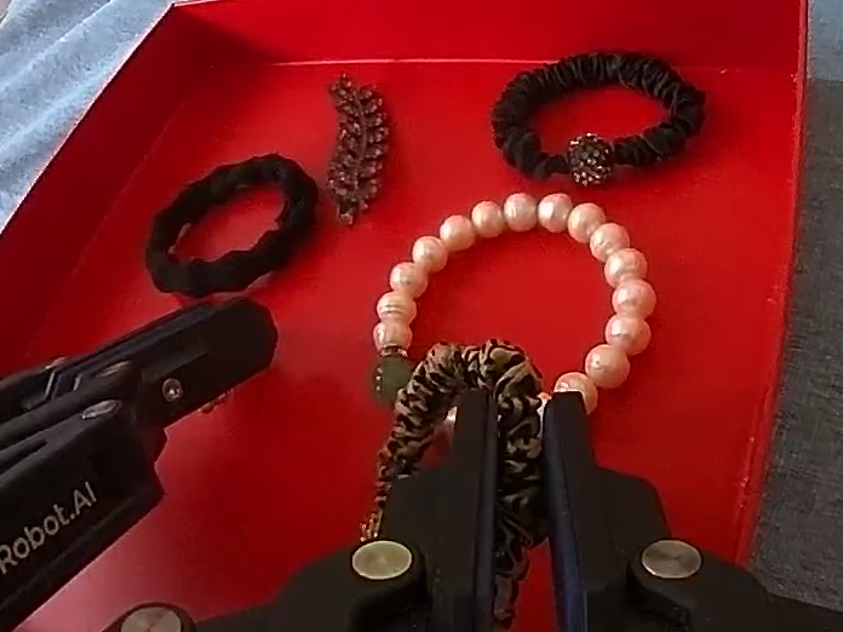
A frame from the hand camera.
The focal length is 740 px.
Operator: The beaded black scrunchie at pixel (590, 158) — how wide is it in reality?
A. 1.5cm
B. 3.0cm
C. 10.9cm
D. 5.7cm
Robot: D
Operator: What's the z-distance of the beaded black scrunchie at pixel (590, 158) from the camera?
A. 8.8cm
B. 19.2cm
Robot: B
